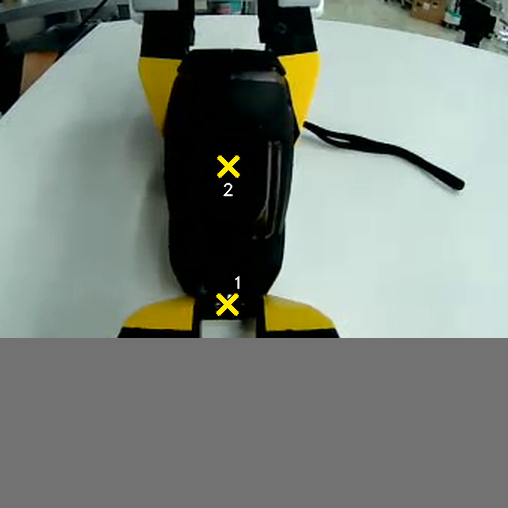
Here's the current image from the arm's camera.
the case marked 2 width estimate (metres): 0.042
